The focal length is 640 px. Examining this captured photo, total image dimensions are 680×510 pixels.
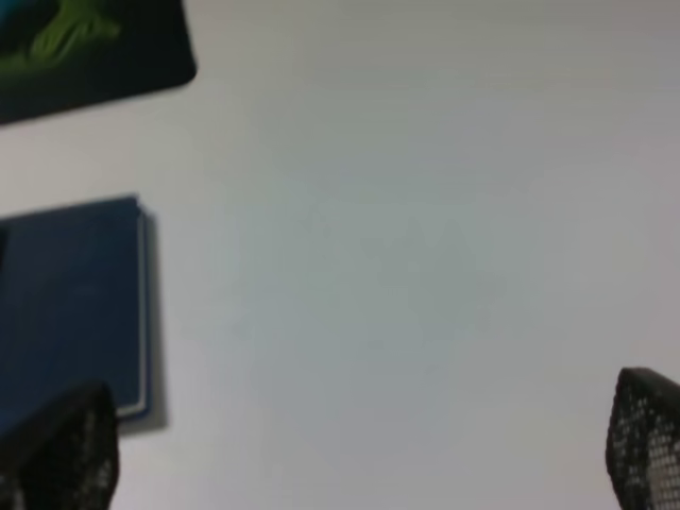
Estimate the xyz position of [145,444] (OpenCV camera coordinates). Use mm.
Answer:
(-108, 104, 362)

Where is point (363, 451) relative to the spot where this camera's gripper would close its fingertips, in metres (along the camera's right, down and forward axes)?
(0.010, 0.075, 0.235)

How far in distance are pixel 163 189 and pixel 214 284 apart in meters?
0.092

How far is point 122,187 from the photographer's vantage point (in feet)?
1.520

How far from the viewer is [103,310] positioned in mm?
392

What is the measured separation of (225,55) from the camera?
1.762 feet

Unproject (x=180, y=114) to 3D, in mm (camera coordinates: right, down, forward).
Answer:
(-123, -113, 502)

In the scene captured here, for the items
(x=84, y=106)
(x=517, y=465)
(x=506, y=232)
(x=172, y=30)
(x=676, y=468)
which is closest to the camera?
(x=676, y=468)

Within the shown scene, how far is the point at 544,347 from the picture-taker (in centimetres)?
38.6

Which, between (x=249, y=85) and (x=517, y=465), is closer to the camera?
(x=517, y=465)

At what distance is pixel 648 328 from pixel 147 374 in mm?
301

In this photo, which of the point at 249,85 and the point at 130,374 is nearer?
the point at 130,374

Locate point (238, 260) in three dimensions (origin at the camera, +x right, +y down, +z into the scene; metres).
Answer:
(-0.066, 0.001, 0.426)

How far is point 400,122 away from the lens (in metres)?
0.491

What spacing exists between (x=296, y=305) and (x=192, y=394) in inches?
3.26

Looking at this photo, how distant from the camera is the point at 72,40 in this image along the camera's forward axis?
537mm

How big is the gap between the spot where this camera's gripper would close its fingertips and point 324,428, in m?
0.251

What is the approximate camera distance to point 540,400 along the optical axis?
369 mm

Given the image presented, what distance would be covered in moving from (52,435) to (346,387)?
0.288 metres

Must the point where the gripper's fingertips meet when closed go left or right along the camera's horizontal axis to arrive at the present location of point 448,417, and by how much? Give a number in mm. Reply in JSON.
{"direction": "right", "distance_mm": 59}

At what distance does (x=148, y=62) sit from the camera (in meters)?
0.523

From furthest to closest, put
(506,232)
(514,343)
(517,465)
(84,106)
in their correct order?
(84,106) → (506,232) → (514,343) → (517,465)

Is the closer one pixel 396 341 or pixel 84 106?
pixel 396 341

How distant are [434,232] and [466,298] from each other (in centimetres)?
5.4

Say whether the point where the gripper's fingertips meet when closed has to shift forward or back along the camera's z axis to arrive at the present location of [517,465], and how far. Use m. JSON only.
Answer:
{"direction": "forward", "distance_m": 0.229}

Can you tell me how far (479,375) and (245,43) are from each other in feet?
1.122

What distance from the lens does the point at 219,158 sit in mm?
475
